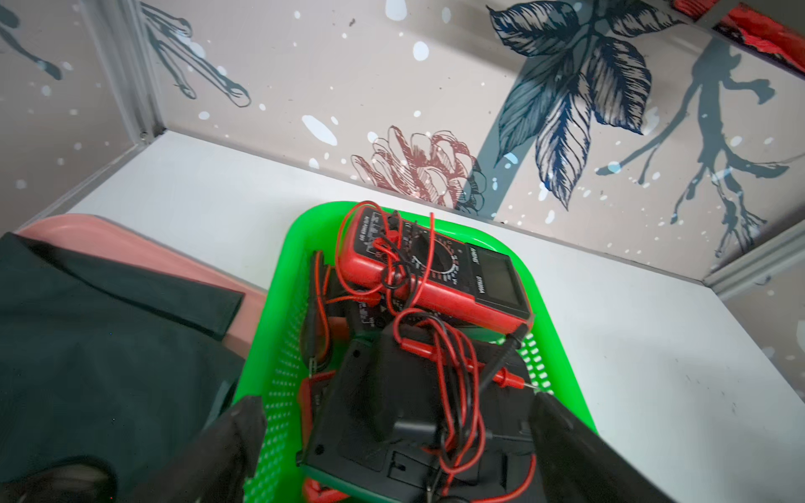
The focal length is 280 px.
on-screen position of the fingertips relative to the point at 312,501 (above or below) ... above
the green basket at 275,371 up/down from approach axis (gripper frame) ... 7.2 cm down
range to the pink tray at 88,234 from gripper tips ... 38.7 cm
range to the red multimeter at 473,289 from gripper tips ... 17.7 cm
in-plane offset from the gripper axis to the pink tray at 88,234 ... 32.5 cm to the left, then 3.6 cm down
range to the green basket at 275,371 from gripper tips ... 13.3 cm
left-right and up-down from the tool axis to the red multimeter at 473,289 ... 7.0 cm to the right, then 6.1 cm down
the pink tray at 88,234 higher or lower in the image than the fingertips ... higher
